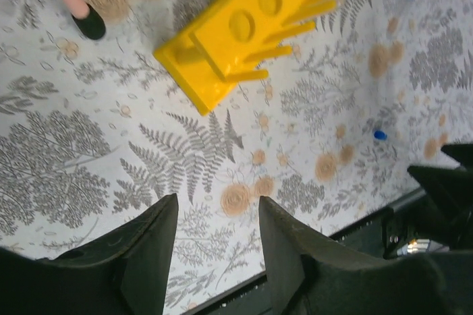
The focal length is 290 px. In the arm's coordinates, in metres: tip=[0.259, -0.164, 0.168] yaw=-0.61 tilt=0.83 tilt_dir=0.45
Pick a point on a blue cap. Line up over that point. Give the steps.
Blue cap: at (380, 135)
Going straight down, the gripper lands at: (144, 160)
Offset right in the image ≈ 0.354 m
Offset up in the image ≈ 0.015 m
Image right, in the arm's axes = (cos(yaw), sin(yaw)) = (cos(-0.61), sin(-0.61)) = (0.820, -0.573)
Image up, in the arm's axes = (-sin(yaw), cos(yaw)) = (0.573, 0.820)
Move = offset right * image right + offset up * image up = 0.354 * (0.820, -0.573) + 0.015 * (0.573, 0.820) = (0.299, -0.191) m
Goal = tip + move = (0.259, -0.164) + (0.299, -0.191) = (0.558, -0.355) m
Distance to move = sqrt(0.299^2 + (-0.191)^2) = 0.355 m
Lined up to begin with (within 0.02 m)? 0.355 >= 0.02, so no
